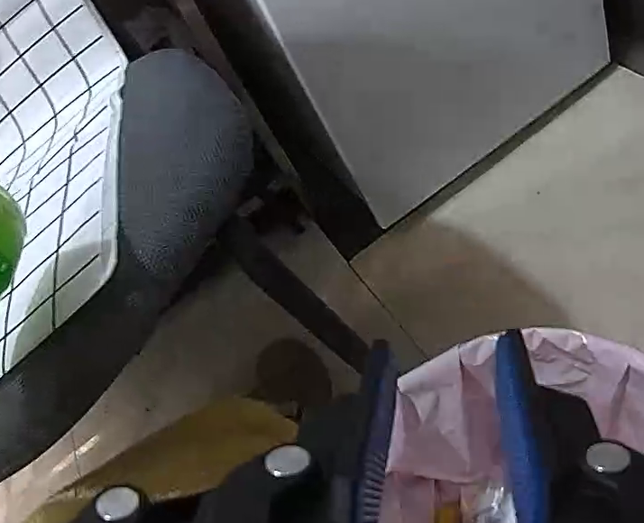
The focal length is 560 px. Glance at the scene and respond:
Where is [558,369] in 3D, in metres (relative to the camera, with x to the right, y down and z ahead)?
(0.164, 0.079, 0.363)

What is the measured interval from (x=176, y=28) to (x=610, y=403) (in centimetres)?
63.1

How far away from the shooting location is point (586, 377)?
350 mm

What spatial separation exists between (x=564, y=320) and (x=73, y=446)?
81.1 centimetres

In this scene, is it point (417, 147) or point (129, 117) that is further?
point (417, 147)

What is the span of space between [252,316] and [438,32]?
1.634 feet

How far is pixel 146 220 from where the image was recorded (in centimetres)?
27.3

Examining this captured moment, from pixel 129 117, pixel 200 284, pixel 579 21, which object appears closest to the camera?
pixel 129 117

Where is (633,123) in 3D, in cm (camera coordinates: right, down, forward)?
(48.2, -21.6, 75.2)

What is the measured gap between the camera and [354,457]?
0.082 m

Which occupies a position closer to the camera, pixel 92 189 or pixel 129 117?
pixel 92 189

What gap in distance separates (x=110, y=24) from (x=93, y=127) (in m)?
0.163

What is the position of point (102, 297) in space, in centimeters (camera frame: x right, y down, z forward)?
(-10.8, 1.8, 25.8)

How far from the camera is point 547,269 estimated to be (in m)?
0.683

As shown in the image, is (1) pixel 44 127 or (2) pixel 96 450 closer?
(1) pixel 44 127

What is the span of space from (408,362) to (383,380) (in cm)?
61.7

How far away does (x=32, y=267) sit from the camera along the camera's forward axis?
1.029ft

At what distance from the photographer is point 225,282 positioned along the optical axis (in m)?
0.937

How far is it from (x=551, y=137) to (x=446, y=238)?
0.798ft

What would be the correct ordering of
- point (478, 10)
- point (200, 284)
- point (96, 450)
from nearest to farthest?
1. point (478, 10)
2. point (96, 450)
3. point (200, 284)

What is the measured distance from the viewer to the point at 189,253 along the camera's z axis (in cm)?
27.4

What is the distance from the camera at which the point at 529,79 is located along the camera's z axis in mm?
762

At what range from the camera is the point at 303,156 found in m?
0.832
